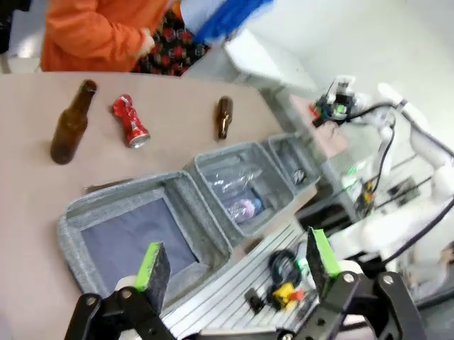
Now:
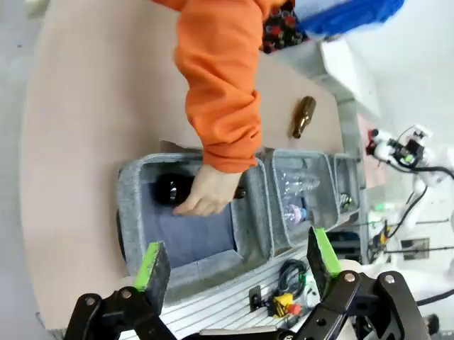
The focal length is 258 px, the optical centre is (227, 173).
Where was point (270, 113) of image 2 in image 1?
[188, 126]
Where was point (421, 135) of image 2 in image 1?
[345, 84]
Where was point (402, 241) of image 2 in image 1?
[389, 190]
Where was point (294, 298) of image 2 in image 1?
[295, 286]
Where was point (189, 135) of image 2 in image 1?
[112, 174]
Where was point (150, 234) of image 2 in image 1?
[105, 273]
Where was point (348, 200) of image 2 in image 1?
[304, 174]
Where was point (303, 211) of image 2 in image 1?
[255, 201]
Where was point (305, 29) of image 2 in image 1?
[203, 38]
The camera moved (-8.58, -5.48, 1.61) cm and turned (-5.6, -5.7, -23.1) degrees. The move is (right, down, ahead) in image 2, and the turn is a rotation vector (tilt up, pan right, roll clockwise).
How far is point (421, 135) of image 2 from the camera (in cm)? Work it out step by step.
Match in image 1: (345, 84)
Lens distortion: too large to triangulate
Depth ~ 77.1 cm
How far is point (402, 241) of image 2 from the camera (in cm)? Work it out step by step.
Match in image 1: (389, 190)
Lens distortion: too large to triangulate
Depth ~ 231.8 cm
